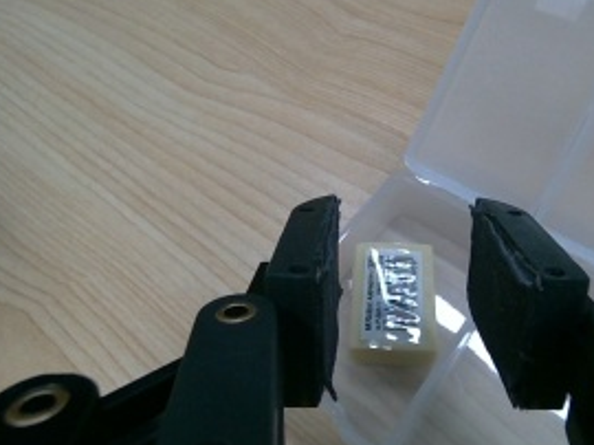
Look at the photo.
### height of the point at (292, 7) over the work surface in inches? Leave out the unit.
0.0

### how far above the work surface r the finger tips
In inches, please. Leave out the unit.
1.4

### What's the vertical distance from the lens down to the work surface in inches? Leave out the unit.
5.1

